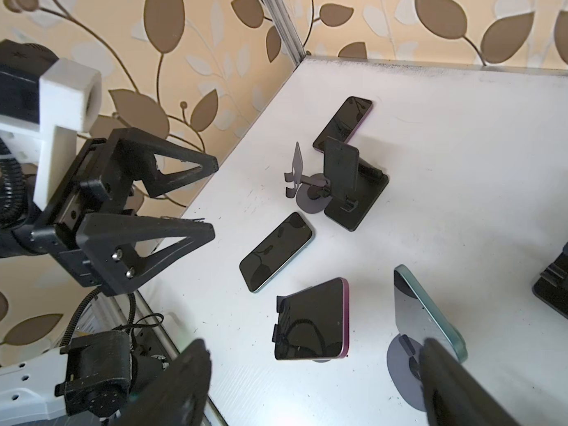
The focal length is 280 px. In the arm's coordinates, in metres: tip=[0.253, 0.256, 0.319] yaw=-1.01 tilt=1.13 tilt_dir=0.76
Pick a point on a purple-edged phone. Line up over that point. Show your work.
Purple-edged phone: pixel (311, 329)
Spot straight below the gripper: (416, 397)
Offset right in the picture: about -0.086 m
Offset up in the picture: about 0.054 m
Picture right, in the arm's axes = (cos(yaw), sin(yaw)) = (cos(-1.01), sin(-1.01)) = (0.532, -0.847)
Picture up, in the arm's axes = (-sin(yaw), cos(yaw)) = (0.847, 0.532)
Move = offset right * picture right + offset up * picture up = -0.086 * (0.532, -0.847) + 0.054 * (0.847, 0.532) = (0.000, 0.102) m
Goal = tip + move = (0.253, 0.256) + (0.000, 0.102) = (0.253, 0.358) m
Distance to move = sqrt(0.000^2 + 0.102^2) = 0.102 m
Lined up to begin with (within 0.02 m)? 0.102 >= 0.02, so no
